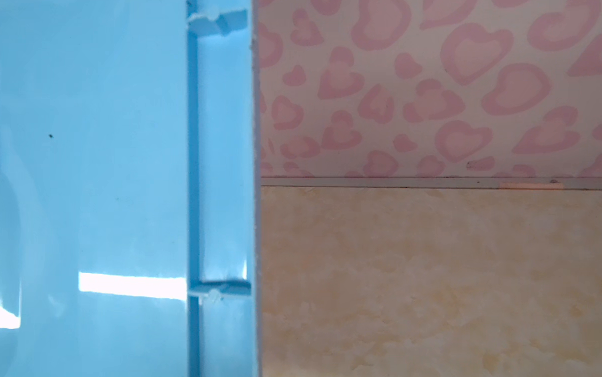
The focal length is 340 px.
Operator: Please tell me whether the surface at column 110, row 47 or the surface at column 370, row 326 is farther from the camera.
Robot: the surface at column 370, row 326
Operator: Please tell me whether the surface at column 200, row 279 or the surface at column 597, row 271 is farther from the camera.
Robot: the surface at column 597, row 271
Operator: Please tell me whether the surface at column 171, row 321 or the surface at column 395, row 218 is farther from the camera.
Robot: the surface at column 395, row 218
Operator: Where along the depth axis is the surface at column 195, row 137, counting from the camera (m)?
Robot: approx. 0.107 m
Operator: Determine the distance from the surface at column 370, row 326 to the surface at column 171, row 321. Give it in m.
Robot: approx. 0.385 m
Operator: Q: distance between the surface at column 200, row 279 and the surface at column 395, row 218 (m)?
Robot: approx. 0.476 m
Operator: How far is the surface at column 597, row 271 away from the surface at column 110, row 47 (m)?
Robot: approx. 0.548 m
